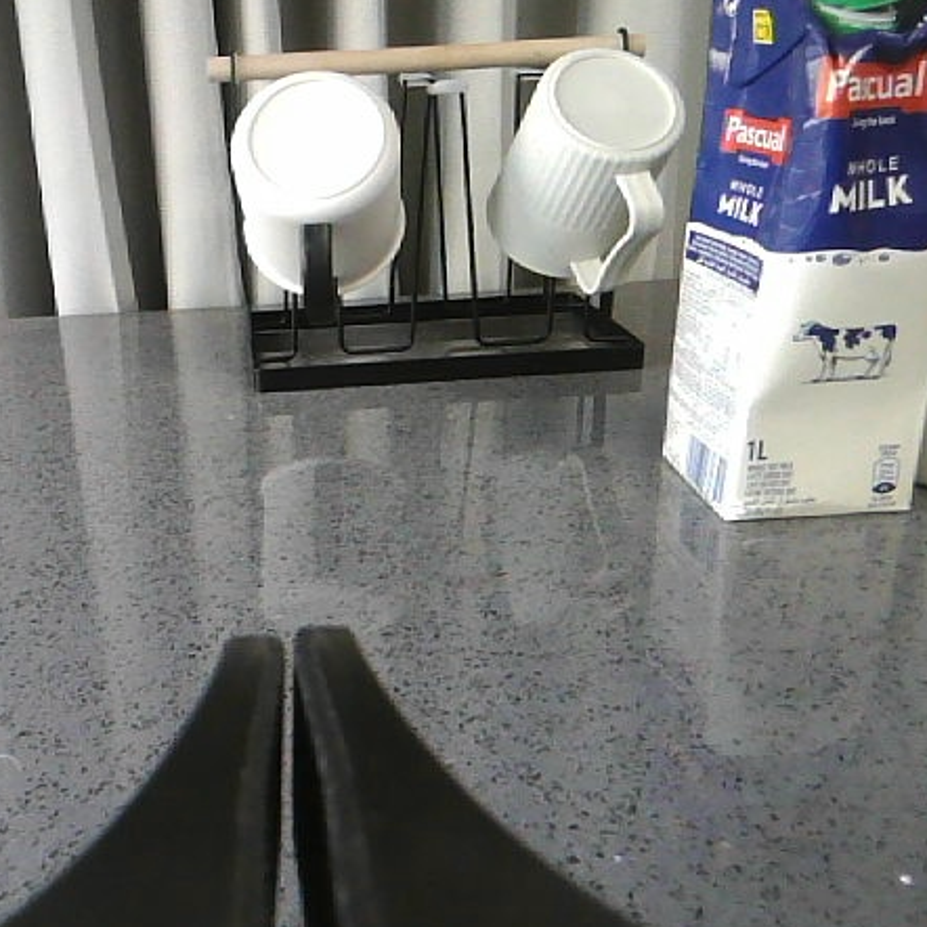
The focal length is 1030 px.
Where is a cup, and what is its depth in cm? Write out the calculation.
Location: (573, 204)
Edges: (517, 135), (660, 195)
Span in the image = sqrt((660 - 517)^2 + (195 - 135)^2) = 155 px
True span: about 8.1 cm
Depth = focal length * true span / span in the image = 1030 * 8.1 / 155 = 53.8 cm
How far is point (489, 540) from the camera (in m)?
0.409
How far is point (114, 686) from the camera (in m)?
0.330
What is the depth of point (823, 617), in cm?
34.6
